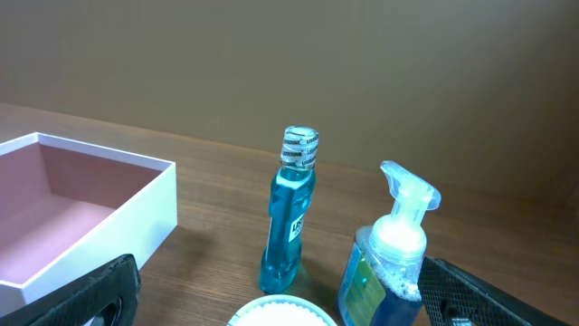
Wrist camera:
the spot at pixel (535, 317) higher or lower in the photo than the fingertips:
lower
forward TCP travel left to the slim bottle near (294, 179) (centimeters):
16
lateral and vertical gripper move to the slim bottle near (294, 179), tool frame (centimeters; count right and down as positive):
[1, 5]
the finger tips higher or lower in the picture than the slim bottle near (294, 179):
lower
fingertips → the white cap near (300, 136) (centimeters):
17
